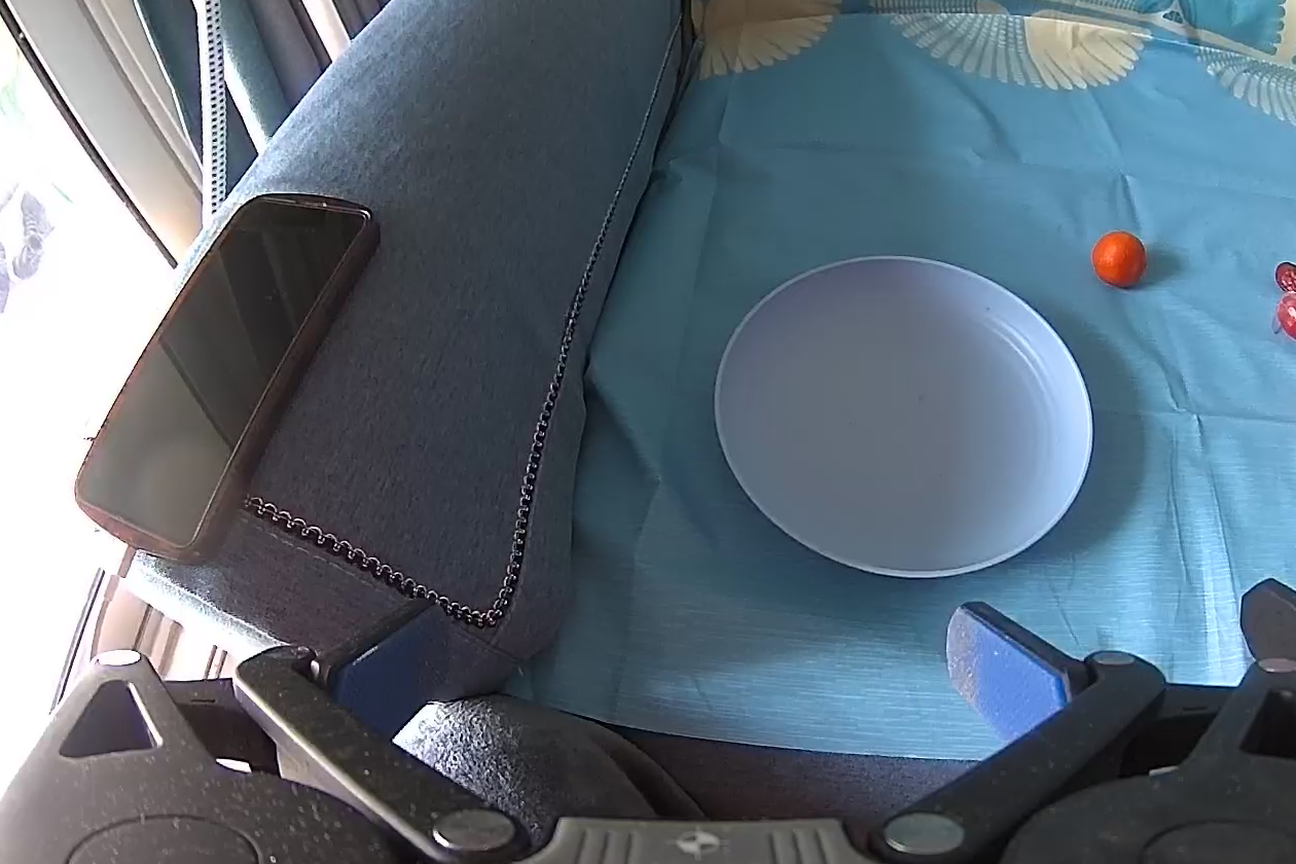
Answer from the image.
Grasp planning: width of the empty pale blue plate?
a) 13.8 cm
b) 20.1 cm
b
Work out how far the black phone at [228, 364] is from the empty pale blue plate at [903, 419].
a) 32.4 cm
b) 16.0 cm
a
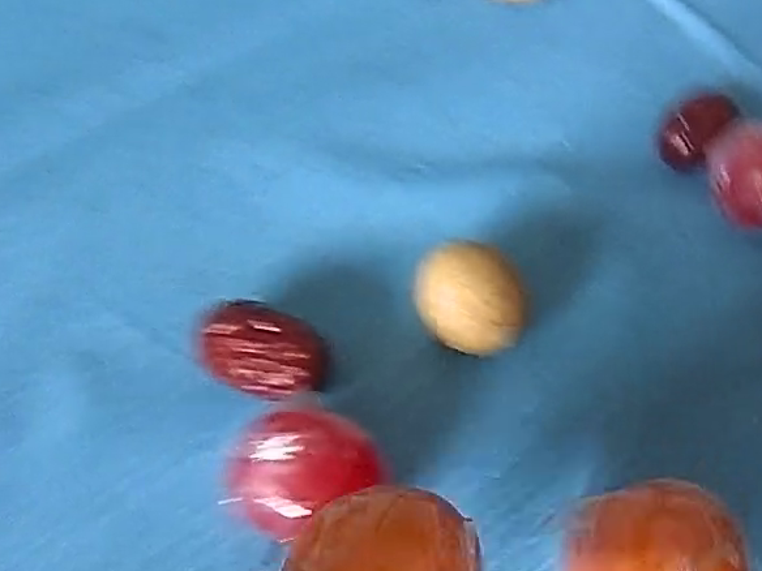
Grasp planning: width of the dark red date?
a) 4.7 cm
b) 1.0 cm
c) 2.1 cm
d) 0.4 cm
c
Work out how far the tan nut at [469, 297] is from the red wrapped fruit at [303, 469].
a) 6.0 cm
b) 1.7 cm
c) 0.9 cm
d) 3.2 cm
a
